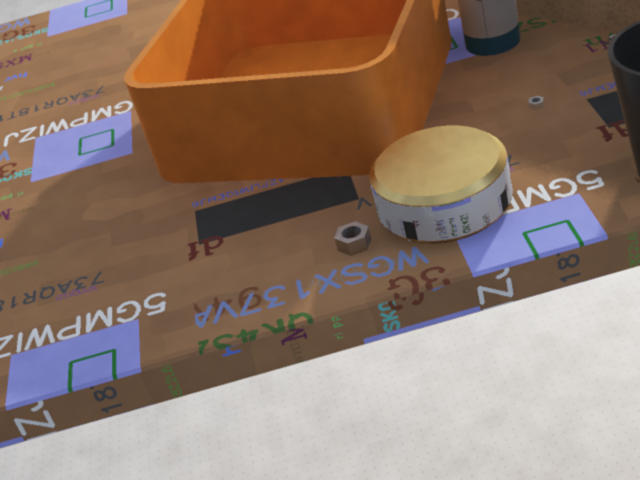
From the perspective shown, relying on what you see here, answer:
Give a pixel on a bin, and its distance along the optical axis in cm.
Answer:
(286,106), 72.6 cm

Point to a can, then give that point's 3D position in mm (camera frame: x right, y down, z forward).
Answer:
[441,184], at (72, -33, 652)

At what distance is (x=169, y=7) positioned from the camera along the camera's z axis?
106.2 cm

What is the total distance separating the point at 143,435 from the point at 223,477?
0.156 m

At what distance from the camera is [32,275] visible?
2.426ft

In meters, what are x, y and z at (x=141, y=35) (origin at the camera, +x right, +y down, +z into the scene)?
(-0.165, -0.189, 1.023)

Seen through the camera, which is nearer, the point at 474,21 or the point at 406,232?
the point at 406,232

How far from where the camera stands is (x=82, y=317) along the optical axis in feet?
2.258

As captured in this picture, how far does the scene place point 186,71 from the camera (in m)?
0.851

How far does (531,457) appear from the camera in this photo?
4.325 ft

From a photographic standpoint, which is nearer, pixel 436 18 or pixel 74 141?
pixel 436 18

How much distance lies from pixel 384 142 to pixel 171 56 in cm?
19.7

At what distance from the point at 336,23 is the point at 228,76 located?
99 mm

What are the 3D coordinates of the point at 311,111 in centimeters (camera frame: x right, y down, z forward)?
(-0.6, -8.4, 72.4)

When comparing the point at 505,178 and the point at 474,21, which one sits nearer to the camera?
the point at 505,178

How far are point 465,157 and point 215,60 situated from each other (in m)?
0.305

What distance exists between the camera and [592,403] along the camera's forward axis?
4.477ft

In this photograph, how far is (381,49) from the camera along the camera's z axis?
34.71 inches

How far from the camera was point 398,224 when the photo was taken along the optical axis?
66.6 cm
